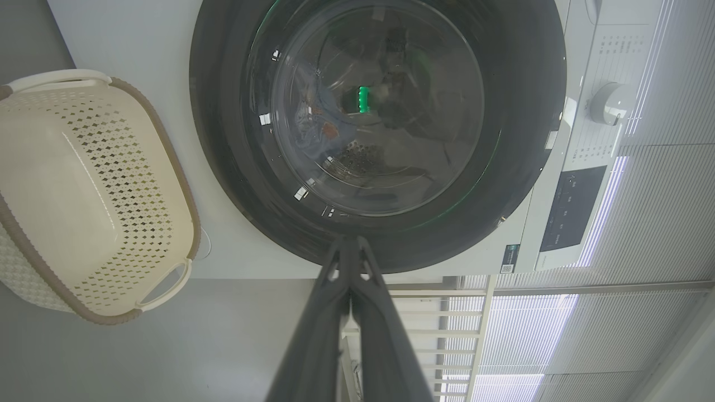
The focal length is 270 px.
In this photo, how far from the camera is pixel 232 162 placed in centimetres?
39.2

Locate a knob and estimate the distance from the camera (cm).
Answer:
(609, 104), 35.5 cm

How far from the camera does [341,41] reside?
36.2cm

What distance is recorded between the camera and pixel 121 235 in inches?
18.80

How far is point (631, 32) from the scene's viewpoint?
1.068 ft

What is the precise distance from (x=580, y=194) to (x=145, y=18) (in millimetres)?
700

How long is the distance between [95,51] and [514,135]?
2.011 feet

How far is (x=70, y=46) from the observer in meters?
0.375

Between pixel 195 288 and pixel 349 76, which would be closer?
pixel 349 76

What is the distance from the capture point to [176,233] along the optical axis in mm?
482

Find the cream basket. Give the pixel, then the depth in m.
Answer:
(84, 190), 0.426 m

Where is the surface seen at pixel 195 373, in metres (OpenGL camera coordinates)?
(-0.404, -0.391, -0.654)

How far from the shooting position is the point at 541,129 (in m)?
0.344

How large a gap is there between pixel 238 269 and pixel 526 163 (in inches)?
21.47

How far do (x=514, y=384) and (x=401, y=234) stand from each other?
2.926ft

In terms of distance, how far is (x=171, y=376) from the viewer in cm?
58.1

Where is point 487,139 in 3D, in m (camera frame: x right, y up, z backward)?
(0.179, 0.106, -0.376)

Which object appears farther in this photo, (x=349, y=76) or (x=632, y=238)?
(x=632, y=238)

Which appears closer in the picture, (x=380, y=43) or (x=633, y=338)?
(x=380, y=43)
